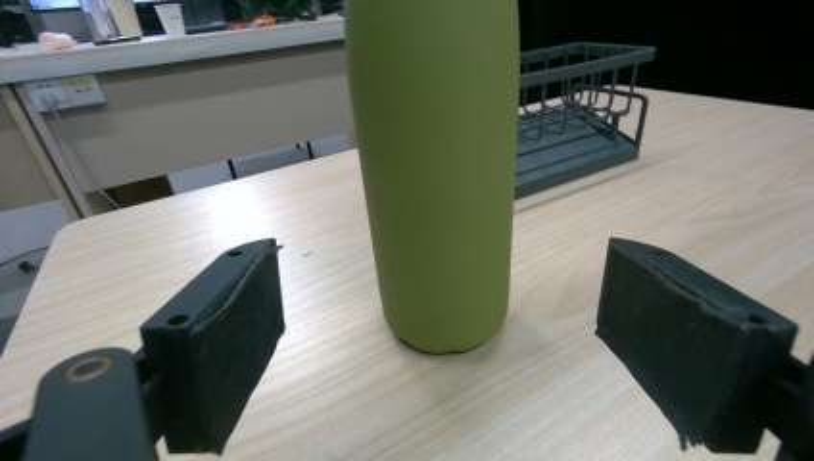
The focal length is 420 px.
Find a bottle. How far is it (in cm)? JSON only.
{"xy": [436, 173], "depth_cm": 16.9}
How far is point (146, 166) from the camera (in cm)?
139.9
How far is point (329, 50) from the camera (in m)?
1.517
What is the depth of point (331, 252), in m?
0.325
